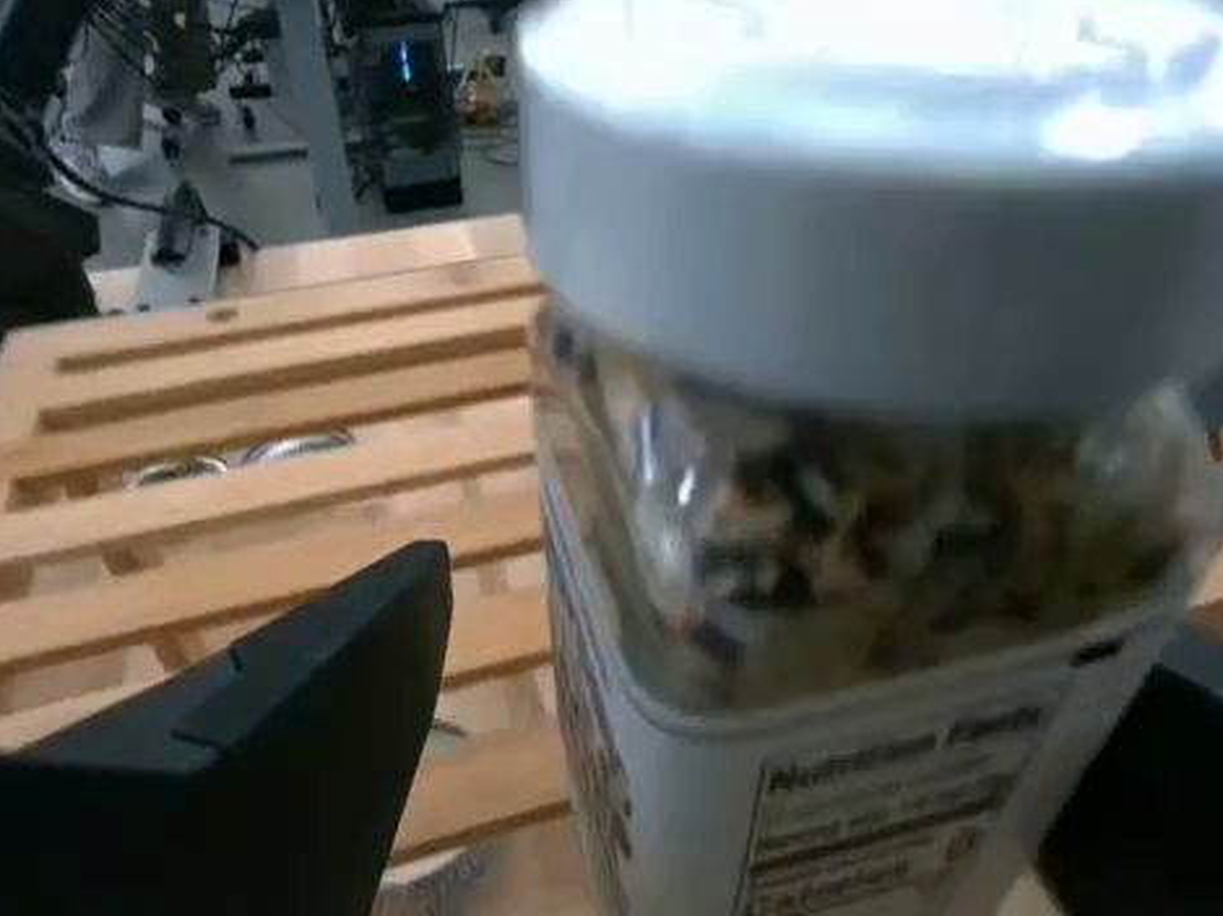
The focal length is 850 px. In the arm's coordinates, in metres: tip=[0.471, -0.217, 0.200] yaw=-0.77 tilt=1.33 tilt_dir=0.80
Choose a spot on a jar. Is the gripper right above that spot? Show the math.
Jar: pixel (883, 500)
Where the gripper would land: (692, 749)
Gap right in the image ≈ 0.005 m
Gap up in the image ≈ -0.043 m (measured parallel to the ground, though from here the point appears above the landing spot)
Image right, in the arm's axes = (cos(yaw), sin(yaw)) = (cos(-0.77), sin(-0.77)) = (0.718, -0.696)
Image up, in the arm's axes = (-sin(yaw), cos(yaw)) = (0.696, 0.718)
Move = gap right × image right + gap up × image up = 0.005 × (0.718, -0.696) + (-0.043) × (0.696, 0.718) = (-0.026, -0.034) m
Goal = tip + move = (0.471, -0.217) + (-0.026, -0.034) = (0.445, -0.251) m
Distance to move = √((-0.026)² + (-0.034)²) = 0.043 m
Lined up (within 0.02 m)? 0.043 ≥ 0.02, so no
